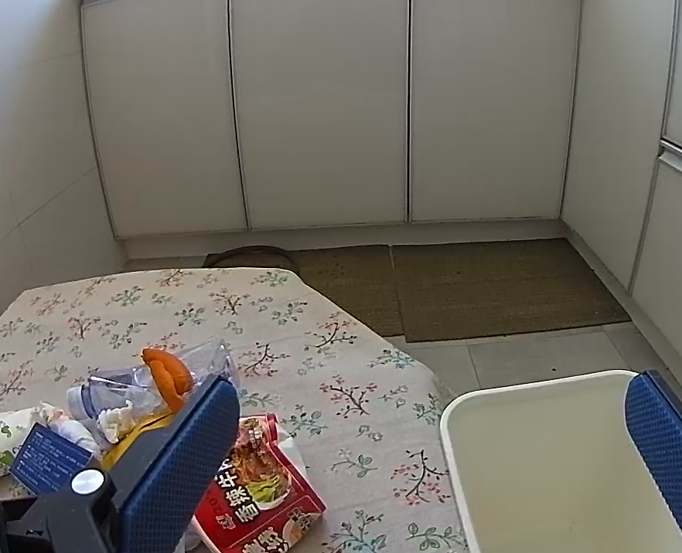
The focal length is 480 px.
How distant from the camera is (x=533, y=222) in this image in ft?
3.792

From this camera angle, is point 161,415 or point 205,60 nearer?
point 161,415

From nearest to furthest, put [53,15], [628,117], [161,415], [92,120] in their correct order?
[161,415] < [628,117] < [53,15] < [92,120]

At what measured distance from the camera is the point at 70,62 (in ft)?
2.997

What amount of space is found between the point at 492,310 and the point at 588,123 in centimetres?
47.5

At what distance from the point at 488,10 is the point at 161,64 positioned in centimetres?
74.7

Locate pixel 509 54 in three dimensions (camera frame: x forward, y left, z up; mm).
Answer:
(929, -359, 496)

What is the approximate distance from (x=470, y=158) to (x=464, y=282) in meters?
0.291

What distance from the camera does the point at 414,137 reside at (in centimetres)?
104.3

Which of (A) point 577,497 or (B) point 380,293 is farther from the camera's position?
(B) point 380,293

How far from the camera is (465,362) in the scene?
2.730 feet

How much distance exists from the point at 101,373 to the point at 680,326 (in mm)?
809

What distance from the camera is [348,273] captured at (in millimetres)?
1129

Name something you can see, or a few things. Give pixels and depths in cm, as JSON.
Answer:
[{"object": "white bin", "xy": [567, 502], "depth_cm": 49.2}]

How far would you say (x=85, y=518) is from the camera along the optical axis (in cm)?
6.4

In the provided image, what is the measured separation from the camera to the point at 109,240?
1174 mm

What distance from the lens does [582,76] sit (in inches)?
35.84

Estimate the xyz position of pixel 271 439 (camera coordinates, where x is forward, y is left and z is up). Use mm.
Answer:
(327, 53, -116)
